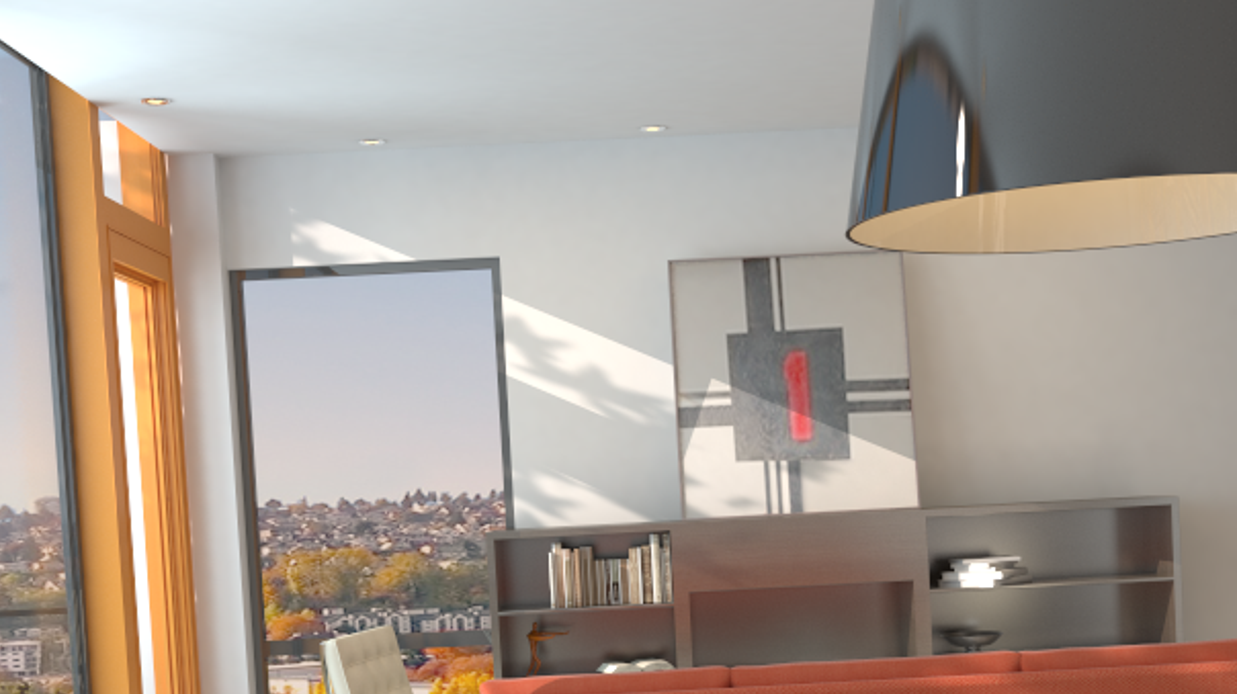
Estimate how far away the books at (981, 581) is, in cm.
908.7
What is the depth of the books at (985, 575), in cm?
908.4
